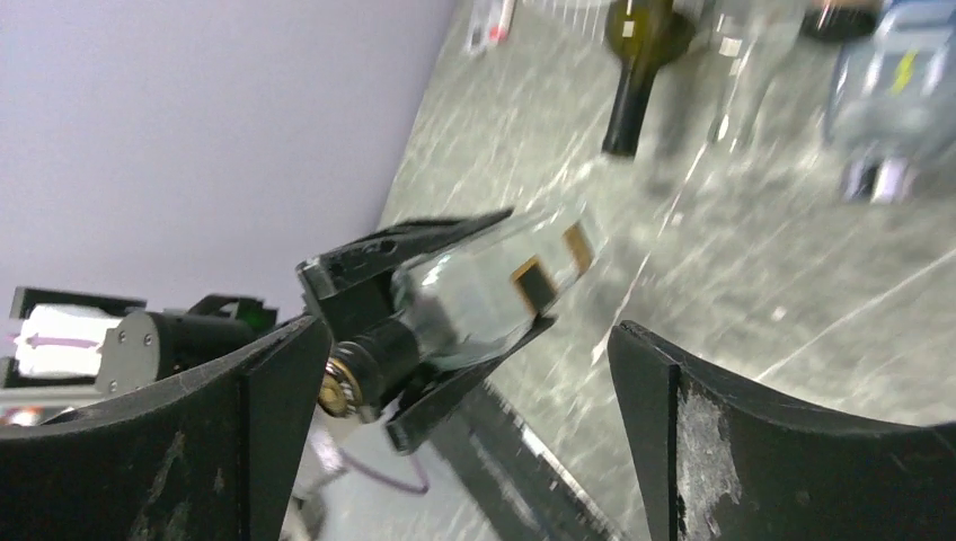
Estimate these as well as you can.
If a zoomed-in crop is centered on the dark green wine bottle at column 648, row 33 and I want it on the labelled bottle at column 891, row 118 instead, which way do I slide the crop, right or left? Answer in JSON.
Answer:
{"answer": "right"}
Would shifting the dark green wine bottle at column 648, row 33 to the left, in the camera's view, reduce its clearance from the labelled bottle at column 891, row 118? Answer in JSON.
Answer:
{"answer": "no"}
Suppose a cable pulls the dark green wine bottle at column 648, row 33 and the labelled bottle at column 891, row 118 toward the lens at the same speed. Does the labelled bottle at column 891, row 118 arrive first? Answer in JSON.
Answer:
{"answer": "yes"}
